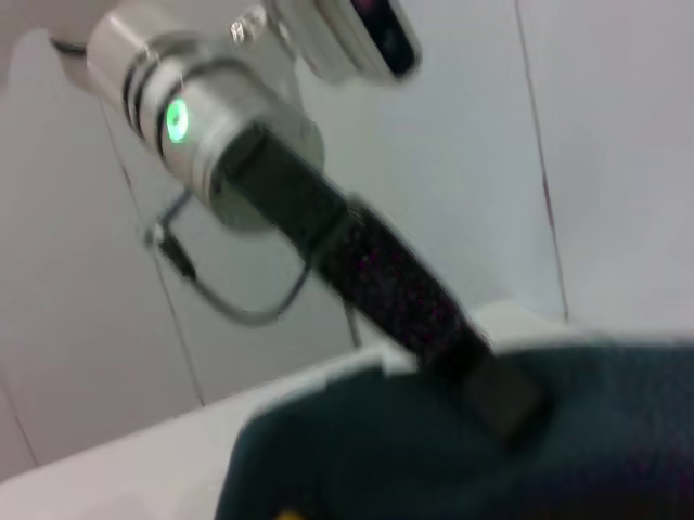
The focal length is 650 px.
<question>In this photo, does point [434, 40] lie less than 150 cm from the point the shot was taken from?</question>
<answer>Yes</answer>
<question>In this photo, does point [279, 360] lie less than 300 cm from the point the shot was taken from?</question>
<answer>Yes</answer>
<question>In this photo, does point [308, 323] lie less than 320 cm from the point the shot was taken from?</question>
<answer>Yes</answer>
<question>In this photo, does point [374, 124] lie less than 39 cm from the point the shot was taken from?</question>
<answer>No</answer>
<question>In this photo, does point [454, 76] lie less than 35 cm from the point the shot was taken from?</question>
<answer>No</answer>
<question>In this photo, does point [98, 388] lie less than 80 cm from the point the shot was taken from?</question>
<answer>No</answer>
